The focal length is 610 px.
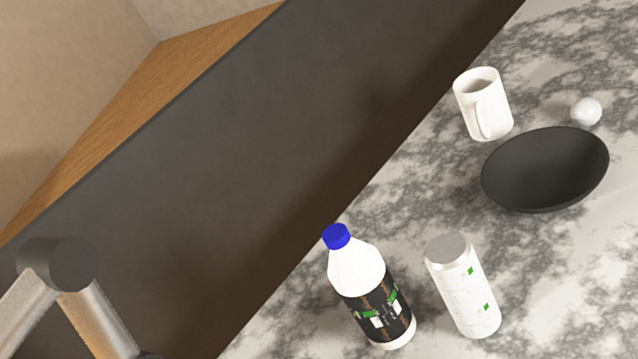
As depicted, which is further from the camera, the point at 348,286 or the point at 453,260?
the point at 348,286

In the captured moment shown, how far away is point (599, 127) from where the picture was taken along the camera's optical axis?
0.886 meters

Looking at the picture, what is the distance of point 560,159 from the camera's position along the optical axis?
2.827 ft

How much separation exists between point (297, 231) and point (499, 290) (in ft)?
1.815

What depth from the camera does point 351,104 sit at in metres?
1.277

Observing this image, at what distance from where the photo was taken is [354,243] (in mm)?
687

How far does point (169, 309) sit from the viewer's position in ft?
3.493

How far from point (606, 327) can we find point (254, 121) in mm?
683

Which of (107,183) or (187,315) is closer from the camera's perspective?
(107,183)

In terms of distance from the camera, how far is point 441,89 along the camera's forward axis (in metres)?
1.472

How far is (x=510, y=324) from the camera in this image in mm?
709

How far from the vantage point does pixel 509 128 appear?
96.6 cm

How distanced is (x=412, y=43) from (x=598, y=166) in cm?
65.9

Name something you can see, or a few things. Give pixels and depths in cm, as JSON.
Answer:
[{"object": "ball", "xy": [585, 112], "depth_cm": 87.1}, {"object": "mug", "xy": [483, 103], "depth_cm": 92.7}, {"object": "can", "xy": [462, 285], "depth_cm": 65.2}, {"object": "bowl", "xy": [545, 169], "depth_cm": 86.4}]

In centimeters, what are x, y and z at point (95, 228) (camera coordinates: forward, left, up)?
(95.0, 34.6, -7.7)

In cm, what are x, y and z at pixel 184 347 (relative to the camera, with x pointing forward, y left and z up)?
(109.9, 24.1, -30.2)

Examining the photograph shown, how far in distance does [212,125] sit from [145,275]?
10.91 inches
